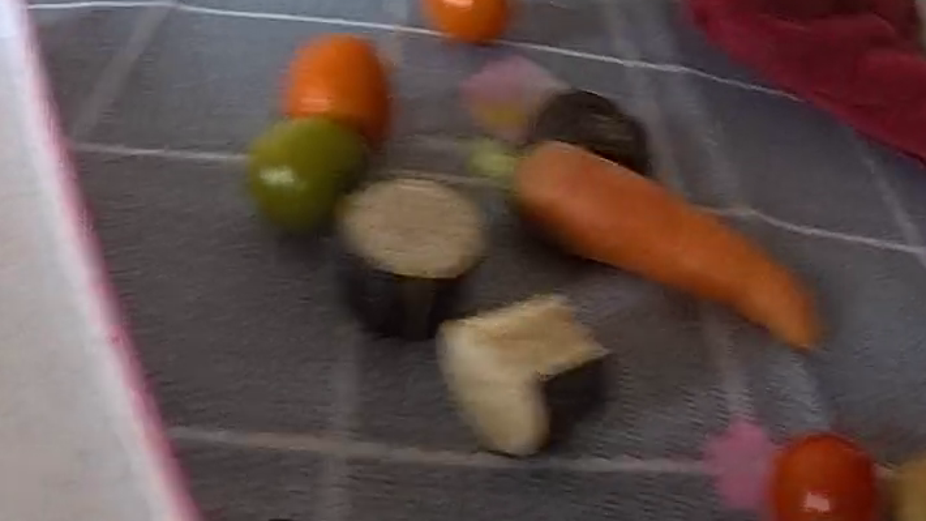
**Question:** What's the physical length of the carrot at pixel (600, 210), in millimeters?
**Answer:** 96 mm

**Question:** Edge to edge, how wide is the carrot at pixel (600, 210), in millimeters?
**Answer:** 25 mm

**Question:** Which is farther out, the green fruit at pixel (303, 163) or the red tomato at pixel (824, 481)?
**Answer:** the green fruit

